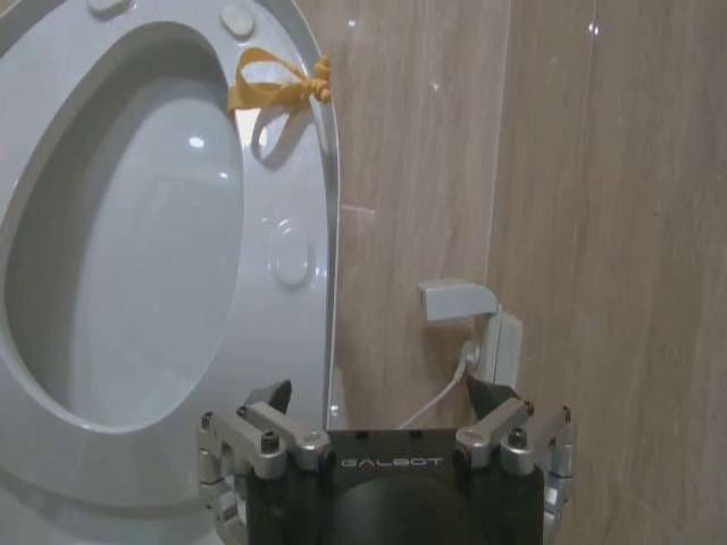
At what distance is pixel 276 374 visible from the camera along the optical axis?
30.2 cm

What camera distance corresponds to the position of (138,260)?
362 mm

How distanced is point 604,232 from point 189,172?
17.83 inches

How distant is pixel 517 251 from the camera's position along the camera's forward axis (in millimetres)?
600

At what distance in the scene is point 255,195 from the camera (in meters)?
0.327

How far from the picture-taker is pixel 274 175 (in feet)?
1.094

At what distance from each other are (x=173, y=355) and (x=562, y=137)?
51.9cm

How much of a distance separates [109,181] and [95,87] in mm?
66

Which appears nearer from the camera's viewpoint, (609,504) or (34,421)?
(34,421)

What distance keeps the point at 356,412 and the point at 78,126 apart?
0.512 m

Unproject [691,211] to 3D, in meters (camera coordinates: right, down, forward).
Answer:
(0.281, -0.043, 0.315)

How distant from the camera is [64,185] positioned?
340 mm

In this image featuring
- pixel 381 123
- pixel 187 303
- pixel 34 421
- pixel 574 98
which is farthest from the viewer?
pixel 381 123

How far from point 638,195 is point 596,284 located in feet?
0.270

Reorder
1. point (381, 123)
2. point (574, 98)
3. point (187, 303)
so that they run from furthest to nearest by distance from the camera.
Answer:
point (381, 123), point (574, 98), point (187, 303)

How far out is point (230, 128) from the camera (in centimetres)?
39.2

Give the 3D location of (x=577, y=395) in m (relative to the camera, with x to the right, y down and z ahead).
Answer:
(0.247, 0.103, 0.427)

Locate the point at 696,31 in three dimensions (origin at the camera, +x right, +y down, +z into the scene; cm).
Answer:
(31.1, -17.4, 34.5)

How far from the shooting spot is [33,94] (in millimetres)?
336

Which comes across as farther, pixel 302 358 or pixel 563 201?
pixel 563 201

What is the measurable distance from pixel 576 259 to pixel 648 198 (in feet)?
0.336

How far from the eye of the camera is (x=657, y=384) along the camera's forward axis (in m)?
0.331

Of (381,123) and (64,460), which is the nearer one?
(64,460)
